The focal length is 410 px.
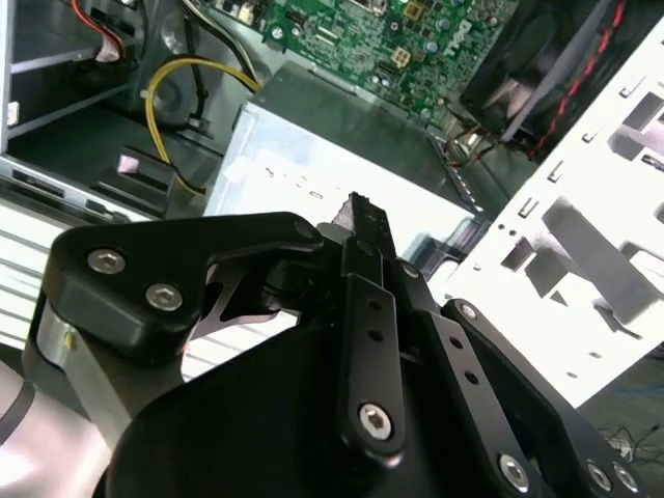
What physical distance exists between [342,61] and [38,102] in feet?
0.671

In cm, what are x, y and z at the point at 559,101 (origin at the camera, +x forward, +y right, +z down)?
(18.6, 10.5, -6.6)

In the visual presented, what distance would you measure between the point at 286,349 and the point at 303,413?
1.5 centimetres

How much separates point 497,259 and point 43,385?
8.04 inches

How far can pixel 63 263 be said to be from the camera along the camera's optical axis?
0.072 m

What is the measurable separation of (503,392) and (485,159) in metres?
0.197

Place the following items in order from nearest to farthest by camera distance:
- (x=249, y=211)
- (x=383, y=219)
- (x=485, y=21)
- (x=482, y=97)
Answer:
(x=383, y=219), (x=249, y=211), (x=482, y=97), (x=485, y=21)

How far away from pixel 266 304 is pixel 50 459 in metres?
0.418

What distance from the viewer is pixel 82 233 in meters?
0.079

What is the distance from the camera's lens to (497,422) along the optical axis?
0.076m

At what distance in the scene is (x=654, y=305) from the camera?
26.6 centimetres

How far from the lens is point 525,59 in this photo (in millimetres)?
213

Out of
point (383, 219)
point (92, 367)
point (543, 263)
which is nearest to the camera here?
point (92, 367)

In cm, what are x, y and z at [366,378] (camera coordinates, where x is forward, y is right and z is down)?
(7.3, 0.6, 2.3)

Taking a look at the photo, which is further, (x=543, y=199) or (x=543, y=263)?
(x=543, y=263)

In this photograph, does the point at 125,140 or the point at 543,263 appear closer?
the point at 125,140

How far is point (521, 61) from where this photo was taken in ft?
0.709

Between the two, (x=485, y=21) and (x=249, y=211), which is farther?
(x=485, y=21)

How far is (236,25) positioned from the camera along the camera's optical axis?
0.312m

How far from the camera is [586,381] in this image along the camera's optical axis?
0.513 meters

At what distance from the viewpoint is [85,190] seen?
8.57 inches

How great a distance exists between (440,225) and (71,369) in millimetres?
189

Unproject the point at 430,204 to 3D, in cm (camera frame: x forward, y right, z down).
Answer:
(22.2, 5.3, -2.2)
